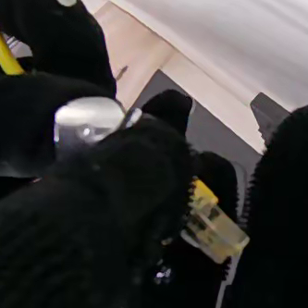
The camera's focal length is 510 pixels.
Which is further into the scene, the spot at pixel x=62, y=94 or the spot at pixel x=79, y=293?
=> The spot at pixel x=62, y=94.
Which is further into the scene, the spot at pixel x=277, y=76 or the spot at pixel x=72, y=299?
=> The spot at pixel x=277, y=76.
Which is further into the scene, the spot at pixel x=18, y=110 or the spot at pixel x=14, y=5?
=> The spot at pixel x=14, y=5.
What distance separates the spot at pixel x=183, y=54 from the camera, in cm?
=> About 71.4 cm.
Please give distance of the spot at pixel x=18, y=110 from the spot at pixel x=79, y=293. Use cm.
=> About 4.9 cm.
